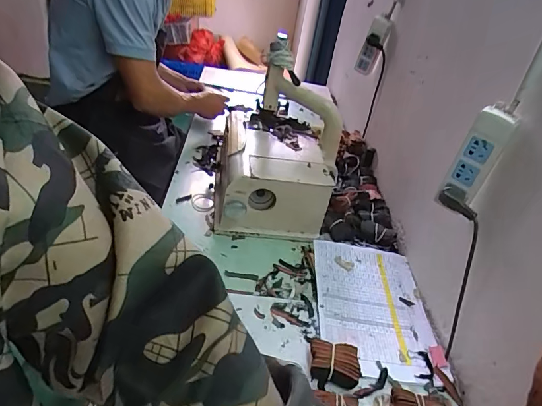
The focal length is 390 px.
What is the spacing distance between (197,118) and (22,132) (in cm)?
111.0

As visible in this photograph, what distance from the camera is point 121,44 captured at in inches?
32.03

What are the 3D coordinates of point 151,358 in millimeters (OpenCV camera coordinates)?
(-84, 109, 276)

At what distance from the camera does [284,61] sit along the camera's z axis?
86.7 cm

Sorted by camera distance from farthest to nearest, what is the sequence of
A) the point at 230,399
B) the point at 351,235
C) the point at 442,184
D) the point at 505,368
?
1. the point at 351,235
2. the point at 442,184
3. the point at 505,368
4. the point at 230,399

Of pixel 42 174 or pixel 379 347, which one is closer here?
pixel 42 174

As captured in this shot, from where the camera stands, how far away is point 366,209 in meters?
0.947

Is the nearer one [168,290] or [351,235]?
[168,290]

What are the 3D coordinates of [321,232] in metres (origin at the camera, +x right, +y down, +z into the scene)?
(0.114, 0.067, 0.888)

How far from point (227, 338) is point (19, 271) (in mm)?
134

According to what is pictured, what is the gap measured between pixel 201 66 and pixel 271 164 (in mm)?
1864

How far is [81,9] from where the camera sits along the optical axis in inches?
31.27

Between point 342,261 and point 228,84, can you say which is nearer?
point 342,261

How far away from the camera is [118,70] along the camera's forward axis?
2.798 feet

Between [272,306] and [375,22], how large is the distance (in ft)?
2.670

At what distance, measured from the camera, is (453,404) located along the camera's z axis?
0.603 m

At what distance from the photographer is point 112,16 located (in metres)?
0.779

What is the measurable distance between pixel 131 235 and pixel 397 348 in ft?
1.839

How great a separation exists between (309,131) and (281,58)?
7.45 inches

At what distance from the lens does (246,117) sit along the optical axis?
98.3cm

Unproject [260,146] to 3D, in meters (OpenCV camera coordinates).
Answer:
(-0.026, -0.138, 0.957)

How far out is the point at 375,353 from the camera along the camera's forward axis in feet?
2.138

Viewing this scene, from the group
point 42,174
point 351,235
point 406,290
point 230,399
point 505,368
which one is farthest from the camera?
point 351,235
